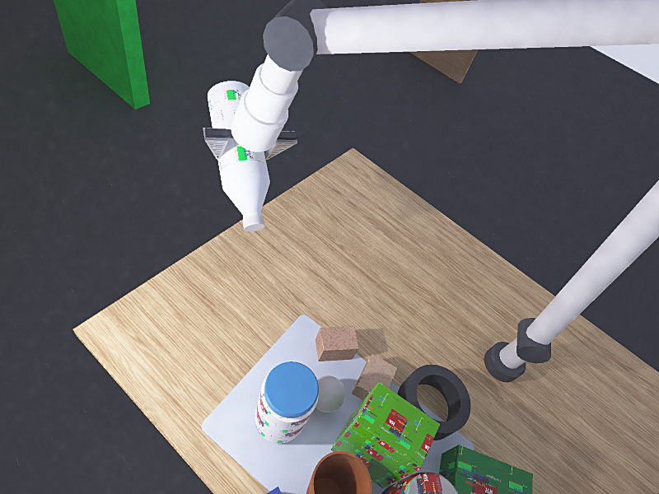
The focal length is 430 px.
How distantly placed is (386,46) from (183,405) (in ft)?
1.901

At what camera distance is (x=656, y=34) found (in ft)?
1.152

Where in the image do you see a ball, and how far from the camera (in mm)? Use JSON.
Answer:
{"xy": [330, 393], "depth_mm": 672}

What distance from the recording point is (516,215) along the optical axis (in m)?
2.373

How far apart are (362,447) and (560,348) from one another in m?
0.516

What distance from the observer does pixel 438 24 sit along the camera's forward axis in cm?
38.3

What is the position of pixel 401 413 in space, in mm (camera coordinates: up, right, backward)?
(-219, 95, -570)

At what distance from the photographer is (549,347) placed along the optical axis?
0.712m

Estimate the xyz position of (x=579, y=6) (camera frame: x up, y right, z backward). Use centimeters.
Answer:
(19.7, 20.4, -35.5)

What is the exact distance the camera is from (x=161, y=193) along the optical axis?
1957 millimetres

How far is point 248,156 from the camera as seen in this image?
617mm

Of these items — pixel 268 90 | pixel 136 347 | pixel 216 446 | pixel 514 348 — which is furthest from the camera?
pixel 514 348

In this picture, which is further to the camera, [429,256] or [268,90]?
[429,256]

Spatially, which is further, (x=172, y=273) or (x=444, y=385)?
(x=172, y=273)

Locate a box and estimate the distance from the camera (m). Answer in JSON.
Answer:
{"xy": [374, 375], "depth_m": 0.721}

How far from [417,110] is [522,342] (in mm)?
2310

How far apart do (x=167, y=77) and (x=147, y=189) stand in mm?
865

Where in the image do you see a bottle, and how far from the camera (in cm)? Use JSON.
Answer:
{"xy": [238, 160], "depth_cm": 61.2}

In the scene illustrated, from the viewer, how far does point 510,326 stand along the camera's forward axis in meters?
0.889

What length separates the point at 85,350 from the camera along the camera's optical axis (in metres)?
1.490
